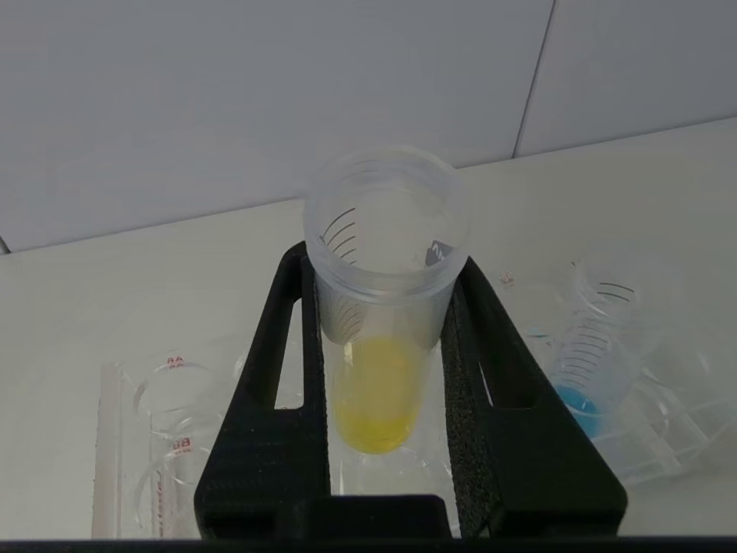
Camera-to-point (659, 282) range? 32.5 centimeters
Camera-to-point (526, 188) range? 39.3 centimeters
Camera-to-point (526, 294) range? 31.7 centimeters
